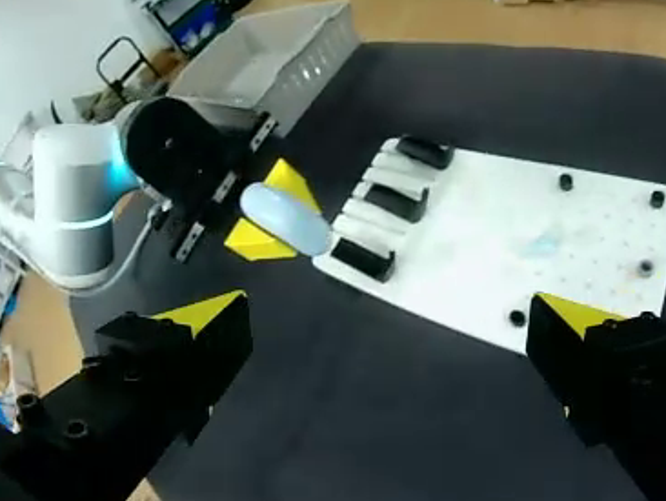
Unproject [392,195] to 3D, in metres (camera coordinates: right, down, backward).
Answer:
(0.052, -0.048, -0.332)

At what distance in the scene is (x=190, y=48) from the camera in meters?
3.25

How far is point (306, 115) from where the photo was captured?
512mm

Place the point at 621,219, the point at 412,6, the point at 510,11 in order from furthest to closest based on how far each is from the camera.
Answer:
the point at 412,6 → the point at 510,11 → the point at 621,219

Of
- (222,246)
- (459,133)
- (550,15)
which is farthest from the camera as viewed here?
(550,15)

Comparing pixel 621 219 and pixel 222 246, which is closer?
pixel 621 219

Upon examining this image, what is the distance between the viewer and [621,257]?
0.22m

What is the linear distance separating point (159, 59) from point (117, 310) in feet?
12.73

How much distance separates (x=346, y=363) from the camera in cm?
31.3

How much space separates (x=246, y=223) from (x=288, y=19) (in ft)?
1.77

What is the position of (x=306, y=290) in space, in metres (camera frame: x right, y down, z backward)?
(-0.026, 0.039, -0.369)

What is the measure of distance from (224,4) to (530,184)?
4.07 meters

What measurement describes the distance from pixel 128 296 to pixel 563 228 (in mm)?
567

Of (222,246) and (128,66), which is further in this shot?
(128,66)

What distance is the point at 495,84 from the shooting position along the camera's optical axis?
36.7 cm

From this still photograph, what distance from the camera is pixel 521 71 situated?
0.36 meters

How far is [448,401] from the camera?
25.7 centimetres

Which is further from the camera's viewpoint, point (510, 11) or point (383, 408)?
point (510, 11)

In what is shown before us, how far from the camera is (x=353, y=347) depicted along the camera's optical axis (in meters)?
0.32

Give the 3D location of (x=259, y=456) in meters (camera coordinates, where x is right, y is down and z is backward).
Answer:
(-0.073, 0.189, -0.311)

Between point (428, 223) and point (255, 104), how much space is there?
0.887 feet

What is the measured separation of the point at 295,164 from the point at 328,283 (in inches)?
7.06

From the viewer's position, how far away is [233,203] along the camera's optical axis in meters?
0.30
